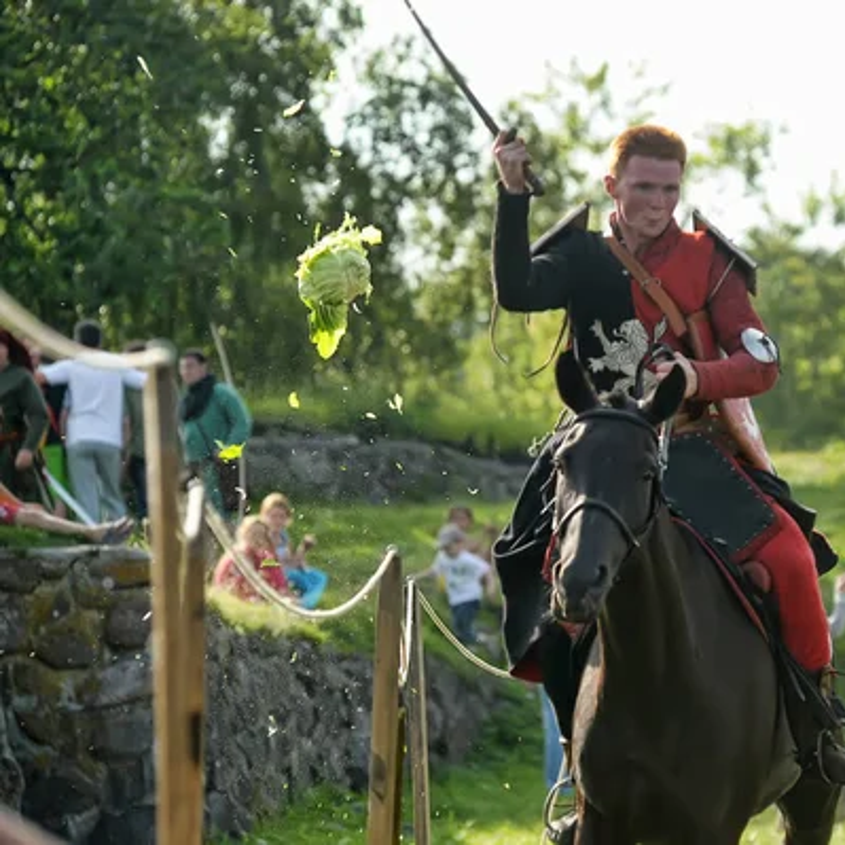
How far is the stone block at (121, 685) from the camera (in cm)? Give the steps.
Endpoints: (84, 694), (151, 675)
Physical span ≈ 36.9 cm
Span in pixels = √((151 − 84)² + (694 − 675)²) = 70 px
Focal length ≈ 2640 px
Depth = focal length × physical span / span in pixels = 2640 × 36.9 / 70 = 1391.7 cm
